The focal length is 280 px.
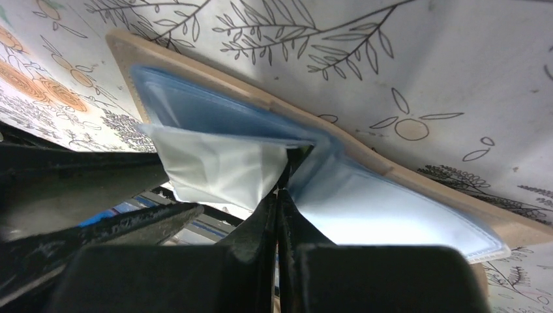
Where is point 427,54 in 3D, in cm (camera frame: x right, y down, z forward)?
(3.2, -2.3, 6.0)

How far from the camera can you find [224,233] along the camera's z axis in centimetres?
32.6

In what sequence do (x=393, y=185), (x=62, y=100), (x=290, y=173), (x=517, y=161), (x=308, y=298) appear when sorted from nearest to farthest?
(x=308, y=298) → (x=517, y=161) → (x=393, y=185) → (x=290, y=173) → (x=62, y=100)

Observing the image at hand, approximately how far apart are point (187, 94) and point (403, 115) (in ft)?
0.245

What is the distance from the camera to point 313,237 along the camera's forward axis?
8.2 cm

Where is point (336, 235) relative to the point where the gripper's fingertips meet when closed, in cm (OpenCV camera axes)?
(3.0, 2.0, -0.6)

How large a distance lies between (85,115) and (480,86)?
209 mm

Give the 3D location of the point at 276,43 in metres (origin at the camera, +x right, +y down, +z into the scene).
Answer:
(-0.001, -0.031, 0.074)

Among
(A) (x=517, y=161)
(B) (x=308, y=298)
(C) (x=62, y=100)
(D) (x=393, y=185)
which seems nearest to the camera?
(B) (x=308, y=298)

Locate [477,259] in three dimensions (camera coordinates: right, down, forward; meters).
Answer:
(0.084, 0.042, 0.118)

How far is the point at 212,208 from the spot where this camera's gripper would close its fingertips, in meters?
0.137

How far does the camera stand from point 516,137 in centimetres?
6.9

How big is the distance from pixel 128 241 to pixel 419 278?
0.096m

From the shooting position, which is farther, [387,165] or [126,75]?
[126,75]

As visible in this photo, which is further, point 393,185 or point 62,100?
point 62,100

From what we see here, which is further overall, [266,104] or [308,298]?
[266,104]

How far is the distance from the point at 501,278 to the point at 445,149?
104mm

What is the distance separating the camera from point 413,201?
0.327ft

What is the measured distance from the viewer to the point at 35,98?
0.194 meters

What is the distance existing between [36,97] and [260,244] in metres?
0.209

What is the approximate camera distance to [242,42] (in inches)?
3.07

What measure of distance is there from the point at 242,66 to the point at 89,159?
64mm

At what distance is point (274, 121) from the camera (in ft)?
0.319

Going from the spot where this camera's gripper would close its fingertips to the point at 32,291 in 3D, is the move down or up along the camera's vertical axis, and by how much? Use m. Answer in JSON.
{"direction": "down", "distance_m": 0.022}

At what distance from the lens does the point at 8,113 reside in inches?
10.39

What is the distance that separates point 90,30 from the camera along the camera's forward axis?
0.335 feet

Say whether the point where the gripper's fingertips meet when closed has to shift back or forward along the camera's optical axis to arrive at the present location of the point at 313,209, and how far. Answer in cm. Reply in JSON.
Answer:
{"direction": "back", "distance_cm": 1.8}
